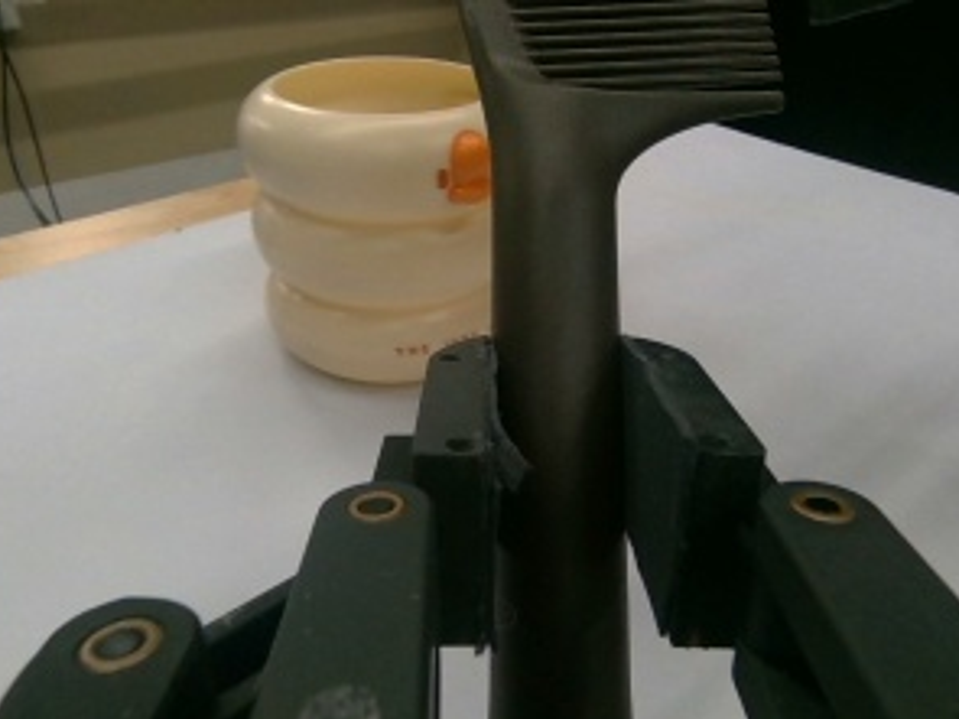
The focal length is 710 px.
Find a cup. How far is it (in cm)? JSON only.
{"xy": [362, 125], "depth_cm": 21.3}
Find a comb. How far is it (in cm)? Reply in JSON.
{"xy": [606, 73], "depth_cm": 9.4}
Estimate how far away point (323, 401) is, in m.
0.26
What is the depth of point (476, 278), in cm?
24.7
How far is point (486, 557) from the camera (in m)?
0.08
